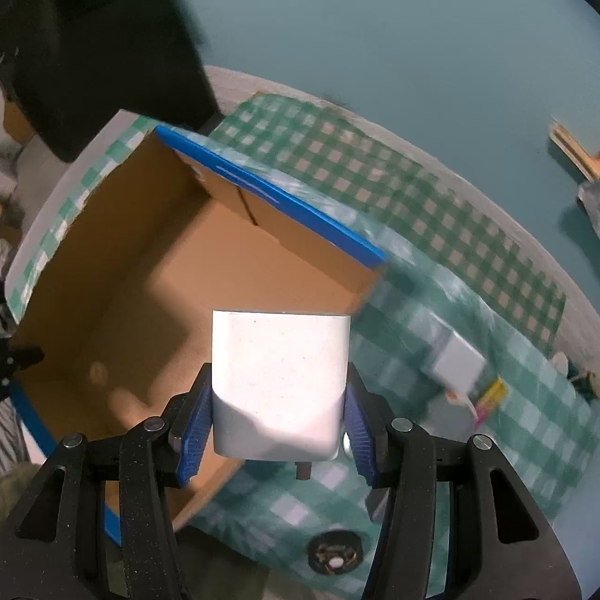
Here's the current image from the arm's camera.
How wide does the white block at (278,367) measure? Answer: 1.8 inches.
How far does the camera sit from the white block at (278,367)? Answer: 3.8 inches.
